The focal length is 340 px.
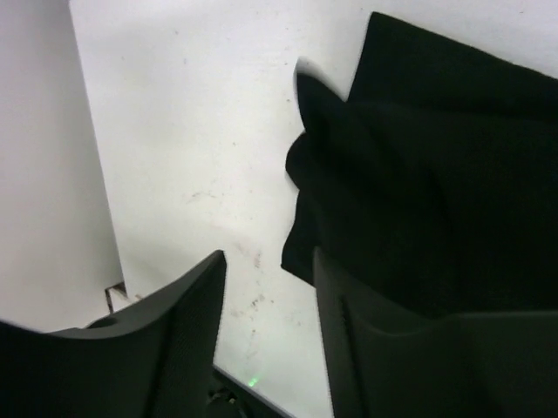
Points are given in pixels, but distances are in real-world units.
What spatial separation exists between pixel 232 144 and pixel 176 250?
0.553 ft

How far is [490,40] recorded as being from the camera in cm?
16.0

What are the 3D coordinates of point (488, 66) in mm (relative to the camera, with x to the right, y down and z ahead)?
(98, -69, 160)

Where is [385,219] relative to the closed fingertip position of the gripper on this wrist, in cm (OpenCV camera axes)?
(7.1, -1.4, 6.6)

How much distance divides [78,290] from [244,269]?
1.177 feet

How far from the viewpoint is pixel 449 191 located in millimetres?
186

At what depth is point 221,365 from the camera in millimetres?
408

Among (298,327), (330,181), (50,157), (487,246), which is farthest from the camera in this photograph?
(50,157)

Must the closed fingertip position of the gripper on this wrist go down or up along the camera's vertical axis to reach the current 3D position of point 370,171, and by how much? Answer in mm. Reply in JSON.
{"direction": "up", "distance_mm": 44}

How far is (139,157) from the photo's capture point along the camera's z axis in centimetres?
39.5

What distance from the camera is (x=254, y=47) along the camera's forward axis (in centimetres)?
24.9

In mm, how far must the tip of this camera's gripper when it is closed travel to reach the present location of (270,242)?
145

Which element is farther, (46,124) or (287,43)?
(46,124)

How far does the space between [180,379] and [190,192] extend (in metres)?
0.28

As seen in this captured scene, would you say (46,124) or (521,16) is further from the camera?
(46,124)

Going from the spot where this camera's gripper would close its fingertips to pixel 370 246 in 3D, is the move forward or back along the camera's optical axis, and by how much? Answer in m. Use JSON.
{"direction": "forward", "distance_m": 0.076}

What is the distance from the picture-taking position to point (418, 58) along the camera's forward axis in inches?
7.03

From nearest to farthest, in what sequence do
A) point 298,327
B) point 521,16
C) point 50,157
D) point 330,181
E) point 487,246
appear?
point 521,16, point 487,246, point 330,181, point 298,327, point 50,157

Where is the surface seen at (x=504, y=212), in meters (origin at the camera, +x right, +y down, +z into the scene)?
(0.113, 0.000, 0.171)

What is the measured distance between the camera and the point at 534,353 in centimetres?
3.1

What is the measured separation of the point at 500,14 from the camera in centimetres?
15.5

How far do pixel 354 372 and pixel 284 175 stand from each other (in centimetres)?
20.2

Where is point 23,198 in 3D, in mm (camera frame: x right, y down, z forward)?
(-343, -17, 453)

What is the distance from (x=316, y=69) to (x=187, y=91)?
0.14 m

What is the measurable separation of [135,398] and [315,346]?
9.80 inches

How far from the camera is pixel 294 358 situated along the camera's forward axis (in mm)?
316
